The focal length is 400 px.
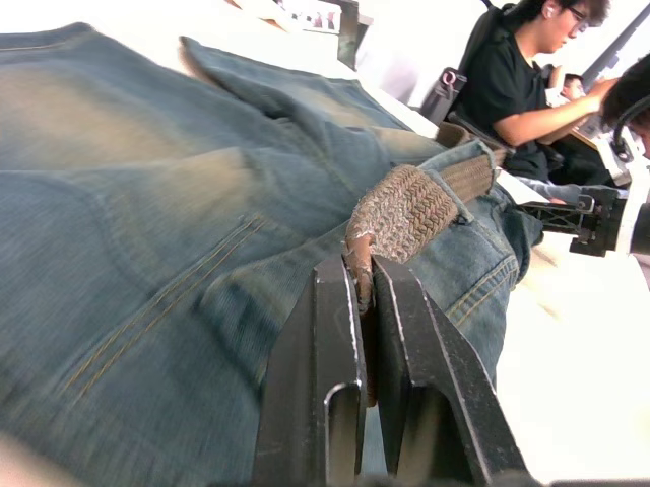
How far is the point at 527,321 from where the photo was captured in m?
0.295

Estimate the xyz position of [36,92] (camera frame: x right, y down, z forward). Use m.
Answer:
(-0.164, -0.086, 0.226)

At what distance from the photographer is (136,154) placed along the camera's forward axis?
226 mm

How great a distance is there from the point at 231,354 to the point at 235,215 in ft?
0.291

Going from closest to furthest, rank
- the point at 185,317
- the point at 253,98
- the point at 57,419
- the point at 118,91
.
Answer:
the point at 57,419 < the point at 185,317 < the point at 118,91 < the point at 253,98

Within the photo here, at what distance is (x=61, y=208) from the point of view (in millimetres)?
176

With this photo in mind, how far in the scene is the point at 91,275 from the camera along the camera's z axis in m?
0.158

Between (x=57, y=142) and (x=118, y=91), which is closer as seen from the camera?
(x=57, y=142)

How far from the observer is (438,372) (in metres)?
0.061

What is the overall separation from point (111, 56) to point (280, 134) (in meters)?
0.137

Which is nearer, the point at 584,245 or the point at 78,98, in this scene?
the point at 78,98

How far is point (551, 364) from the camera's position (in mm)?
268

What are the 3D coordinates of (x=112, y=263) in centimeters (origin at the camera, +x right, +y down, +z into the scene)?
(-8.9, 0.9, 16.7)

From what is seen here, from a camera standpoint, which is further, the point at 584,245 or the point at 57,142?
the point at 584,245

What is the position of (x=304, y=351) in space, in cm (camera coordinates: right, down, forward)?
(-0.3, 1.8, 6.5)

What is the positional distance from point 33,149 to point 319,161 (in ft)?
0.608

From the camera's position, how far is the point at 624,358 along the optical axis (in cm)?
31.8

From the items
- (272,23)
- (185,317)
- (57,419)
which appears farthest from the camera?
(272,23)

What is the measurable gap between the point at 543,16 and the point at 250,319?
1365 mm

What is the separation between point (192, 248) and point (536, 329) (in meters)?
0.252

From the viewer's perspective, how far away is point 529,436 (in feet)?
0.688

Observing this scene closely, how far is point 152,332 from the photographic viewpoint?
0.151 meters

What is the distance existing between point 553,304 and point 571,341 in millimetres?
39
